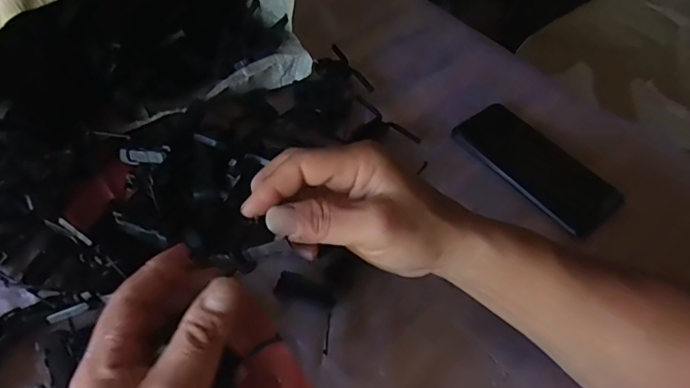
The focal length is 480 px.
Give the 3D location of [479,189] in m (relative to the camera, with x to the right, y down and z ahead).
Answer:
(0.133, -0.005, 0.479)

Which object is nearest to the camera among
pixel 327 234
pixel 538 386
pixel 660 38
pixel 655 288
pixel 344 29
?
pixel 327 234

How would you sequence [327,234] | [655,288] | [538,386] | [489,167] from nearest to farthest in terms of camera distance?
[327,234] → [655,288] → [538,386] → [489,167]

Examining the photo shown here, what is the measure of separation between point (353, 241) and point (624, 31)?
0.92 m

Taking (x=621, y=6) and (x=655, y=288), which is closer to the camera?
(x=655, y=288)

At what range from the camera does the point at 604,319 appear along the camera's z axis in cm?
30.2

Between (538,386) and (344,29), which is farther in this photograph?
(344,29)

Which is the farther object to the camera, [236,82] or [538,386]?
[236,82]

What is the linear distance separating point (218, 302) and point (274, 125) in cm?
27.3

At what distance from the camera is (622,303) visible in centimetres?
29.8

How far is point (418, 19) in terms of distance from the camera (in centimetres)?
60.5

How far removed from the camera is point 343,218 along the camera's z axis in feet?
0.87

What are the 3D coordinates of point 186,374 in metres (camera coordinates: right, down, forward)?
(-0.074, 0.084, 0.225)

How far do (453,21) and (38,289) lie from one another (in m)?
0.53

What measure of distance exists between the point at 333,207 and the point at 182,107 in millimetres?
277

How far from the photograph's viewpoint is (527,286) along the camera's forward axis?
11.65 inches

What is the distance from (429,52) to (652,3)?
668 millimetres

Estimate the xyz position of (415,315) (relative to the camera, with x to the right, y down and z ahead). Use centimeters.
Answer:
(5.6, 9.5, 38.0)

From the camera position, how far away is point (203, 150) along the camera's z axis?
0.42m

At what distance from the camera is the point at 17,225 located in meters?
0.39

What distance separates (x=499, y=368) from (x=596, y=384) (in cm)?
6.6

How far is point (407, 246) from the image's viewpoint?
26.7cm

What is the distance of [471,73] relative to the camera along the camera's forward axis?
0.54 meters
